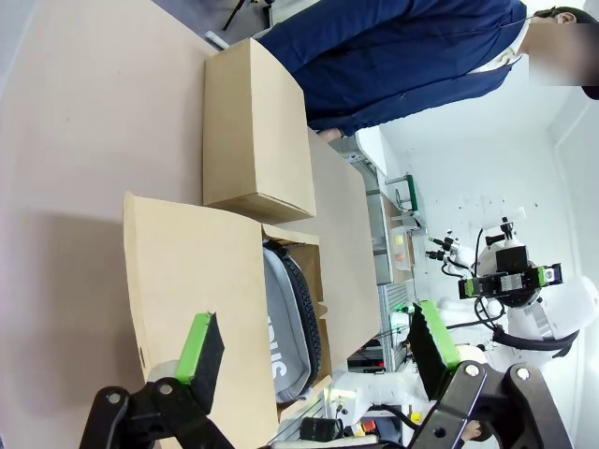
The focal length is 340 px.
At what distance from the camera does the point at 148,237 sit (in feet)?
0.745

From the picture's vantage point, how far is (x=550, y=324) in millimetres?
465

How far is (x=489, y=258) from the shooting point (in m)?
0.482

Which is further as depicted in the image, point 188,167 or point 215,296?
point 188,167

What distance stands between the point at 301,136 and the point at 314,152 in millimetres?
296

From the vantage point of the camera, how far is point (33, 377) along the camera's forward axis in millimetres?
191

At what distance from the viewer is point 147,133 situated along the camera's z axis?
350mm

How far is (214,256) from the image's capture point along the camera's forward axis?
29.6cm

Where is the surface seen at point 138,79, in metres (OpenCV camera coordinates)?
(-0.188, -0.177, 0.341)

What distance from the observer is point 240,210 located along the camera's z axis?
45.7cm

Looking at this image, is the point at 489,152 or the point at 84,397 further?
the point at 489,152

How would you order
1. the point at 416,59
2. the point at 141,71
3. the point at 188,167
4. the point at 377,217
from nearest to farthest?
the point at 141,71
the point at 188,167
the point at 416,59
the point at 377,217

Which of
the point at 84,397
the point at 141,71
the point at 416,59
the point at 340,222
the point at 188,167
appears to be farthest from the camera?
the point at 340,222

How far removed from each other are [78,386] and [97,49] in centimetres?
33.8

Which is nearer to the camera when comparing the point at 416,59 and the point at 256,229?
the point at 256,229

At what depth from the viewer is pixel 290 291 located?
415 millimetres

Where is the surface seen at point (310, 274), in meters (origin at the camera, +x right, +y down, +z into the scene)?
(0.018, 0.074, 0.558)

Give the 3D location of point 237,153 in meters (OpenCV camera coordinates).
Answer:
(-0.077, -0.094, 0.411)

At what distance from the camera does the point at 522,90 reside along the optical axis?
243.4 centimetres

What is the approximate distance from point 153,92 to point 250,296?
267 millimetres

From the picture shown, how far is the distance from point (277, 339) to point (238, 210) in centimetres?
18.0

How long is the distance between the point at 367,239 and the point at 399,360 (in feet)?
4.303

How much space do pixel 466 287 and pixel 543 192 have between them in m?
3.511
